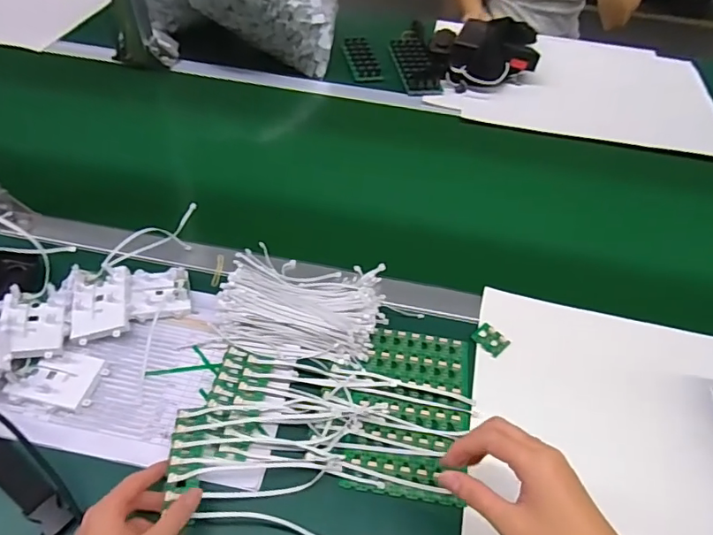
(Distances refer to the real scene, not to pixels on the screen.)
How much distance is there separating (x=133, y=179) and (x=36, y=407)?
0.716 metres

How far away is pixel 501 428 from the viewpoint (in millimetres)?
382

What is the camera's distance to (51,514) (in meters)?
0.420

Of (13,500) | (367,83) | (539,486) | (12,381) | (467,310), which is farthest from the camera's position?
(367,83)

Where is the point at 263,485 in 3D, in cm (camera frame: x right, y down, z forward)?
(-8.7, 20.5, 45.6)

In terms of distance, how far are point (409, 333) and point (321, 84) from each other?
1.862 ft

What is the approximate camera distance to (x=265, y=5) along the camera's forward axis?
86.2 centimetres

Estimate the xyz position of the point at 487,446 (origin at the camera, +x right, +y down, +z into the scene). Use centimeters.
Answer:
(9.7, 13.3, 36.3)

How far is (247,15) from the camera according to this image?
873mm

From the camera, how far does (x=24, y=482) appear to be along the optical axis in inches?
17.04

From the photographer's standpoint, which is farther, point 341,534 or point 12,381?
point 12,381

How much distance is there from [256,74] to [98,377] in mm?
664

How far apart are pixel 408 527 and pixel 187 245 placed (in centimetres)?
41.3

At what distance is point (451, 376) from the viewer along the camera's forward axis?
21.38 inches

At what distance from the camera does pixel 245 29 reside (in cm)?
89.7

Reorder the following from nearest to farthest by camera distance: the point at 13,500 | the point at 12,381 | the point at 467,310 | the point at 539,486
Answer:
the point at 539,486 → the point at 13,500 → the point at 12,381 → the point at 467,310

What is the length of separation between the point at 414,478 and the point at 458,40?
2.625ft

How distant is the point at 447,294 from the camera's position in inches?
25.02

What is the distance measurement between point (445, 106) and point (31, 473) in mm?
791

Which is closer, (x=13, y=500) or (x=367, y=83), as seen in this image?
(x=13, y=500)

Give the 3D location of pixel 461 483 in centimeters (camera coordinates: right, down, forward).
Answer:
(7.7, 15.8, 35.6)

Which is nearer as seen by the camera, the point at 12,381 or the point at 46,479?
the point at 46,479

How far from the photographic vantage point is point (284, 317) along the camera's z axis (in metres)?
0.558
